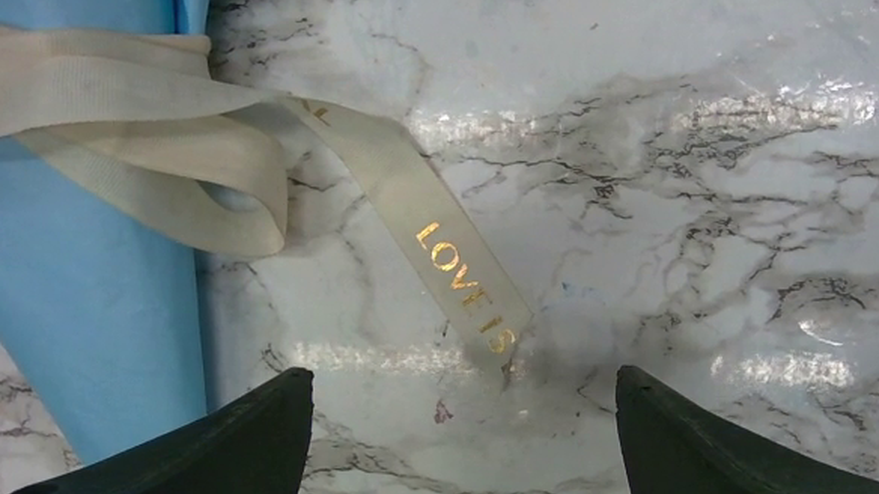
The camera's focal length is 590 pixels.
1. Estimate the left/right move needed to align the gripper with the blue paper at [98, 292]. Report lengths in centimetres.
left by 12.0 cm
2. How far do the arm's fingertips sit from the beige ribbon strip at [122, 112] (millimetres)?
~119 mm
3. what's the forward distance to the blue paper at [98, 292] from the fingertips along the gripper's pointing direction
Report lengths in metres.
~0.046 m
